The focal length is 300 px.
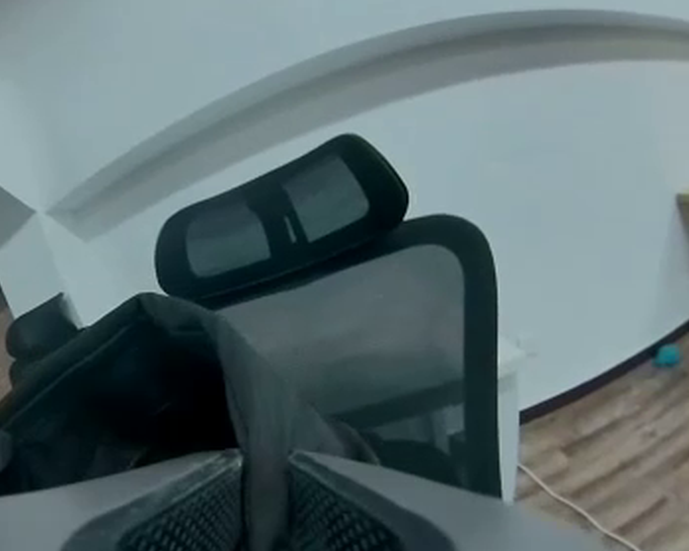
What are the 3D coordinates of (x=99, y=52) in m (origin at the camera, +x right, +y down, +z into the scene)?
(-0.712, -0.761, 0.636)

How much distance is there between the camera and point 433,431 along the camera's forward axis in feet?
1.255

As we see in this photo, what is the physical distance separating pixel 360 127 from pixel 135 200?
0.763 meters

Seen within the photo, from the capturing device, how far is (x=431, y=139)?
0.905m

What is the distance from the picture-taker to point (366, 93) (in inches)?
33.85

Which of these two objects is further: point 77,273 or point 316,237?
point 77,273

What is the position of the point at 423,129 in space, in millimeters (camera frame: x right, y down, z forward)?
(251, -439, 897)

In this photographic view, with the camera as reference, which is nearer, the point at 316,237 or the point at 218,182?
the point at 316,237

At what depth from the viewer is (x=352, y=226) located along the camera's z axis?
0.383 metres

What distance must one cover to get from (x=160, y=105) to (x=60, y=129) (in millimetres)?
400

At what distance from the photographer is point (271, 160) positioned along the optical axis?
86.6cm

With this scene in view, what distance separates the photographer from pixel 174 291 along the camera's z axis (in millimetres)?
383

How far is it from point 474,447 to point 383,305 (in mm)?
227

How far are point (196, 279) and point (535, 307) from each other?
111.0 centimetres

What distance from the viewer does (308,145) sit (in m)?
0.870

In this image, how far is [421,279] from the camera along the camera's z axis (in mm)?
402

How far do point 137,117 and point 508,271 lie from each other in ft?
4.117

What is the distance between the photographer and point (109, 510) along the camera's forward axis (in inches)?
1.66

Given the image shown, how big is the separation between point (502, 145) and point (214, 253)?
95.6cm

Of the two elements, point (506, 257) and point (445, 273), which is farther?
point (506, 257)

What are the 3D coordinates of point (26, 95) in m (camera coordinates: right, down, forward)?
(-1.065, -0.718, 0.607)
